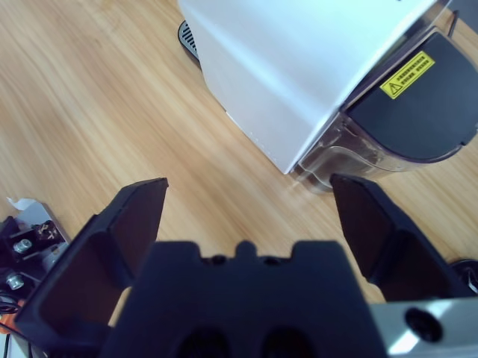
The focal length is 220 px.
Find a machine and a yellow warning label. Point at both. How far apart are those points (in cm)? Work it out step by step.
Machine: pixel (299, 67), depth ≈ 14.5 cm
Yellow warning label: pixel (407, 74), depth ≈ 14.8 cm
Gap in the image plane ≈ 7.4 cm
Depth gap = 14.8 - 14.5 = 0.3 cm
Total distance = sqrt(gap in the image plane^2 + depth gap^2) = sqrt(7.4^2 + 0.3^2) = 7.4 cm
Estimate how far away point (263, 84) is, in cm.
18.8
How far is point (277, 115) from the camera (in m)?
0.203
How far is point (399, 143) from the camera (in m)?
0.139
